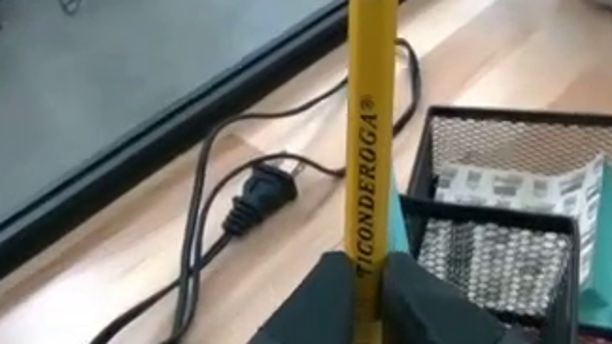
In this photo, of the spot at pixel x=467, y=36 and the yellow pencil at x=371, y=110, the more distant one is the spot at pixel x=467, y=36.
In this photo, of the spot at pixel x=269, y=222 and the spot at pixel x=586, y=19, the more distant one is the spot at pixel x=586, y=19.
In this photo, of the spot at pixel x=454, y=220 and the spot at pixel x=227, y=193, the more distant one is the spot at pixel x=227, y=193.
In this photo, of the spot at pixel x=191, y=282 and the spot at pixel x=246, y=16, the more distant one is the spot at pixel x=246, y=16.
The actual distance between the spot at pixel x=454, y=220 and the yellow pencil at x=371, y=110 is close to 8 cm.
A straight line from the spot at pixel x=269, y=222 to the spot at pixel x=191, y=282 would be 5 cm long.
